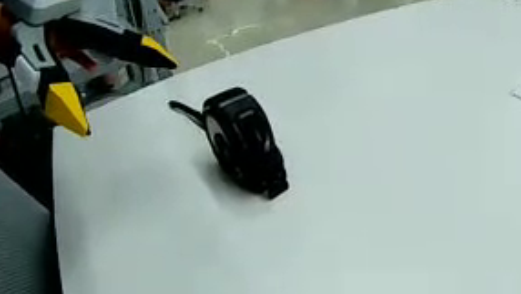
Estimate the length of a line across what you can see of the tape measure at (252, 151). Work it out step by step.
Real span ≈ 11.5 cm
Edges: (208, 98), (285, 190)
Span in the image = √((285 − 208)² + (190 − 98)²) = 120 px
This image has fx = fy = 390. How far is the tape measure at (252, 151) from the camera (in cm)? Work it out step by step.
Distance from the camera = focal length × real span ÷ span in the image = 390 × 11.5 ÷ 120 = 37.4 cm
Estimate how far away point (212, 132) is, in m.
0.374
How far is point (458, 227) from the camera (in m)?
0.301
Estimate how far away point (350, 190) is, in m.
0.355
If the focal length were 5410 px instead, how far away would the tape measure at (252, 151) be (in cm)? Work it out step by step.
Distance from the camera = focal length × real span ÷ span in the image = 5410 × 11.5 ÷ 120 = 518.5 cm
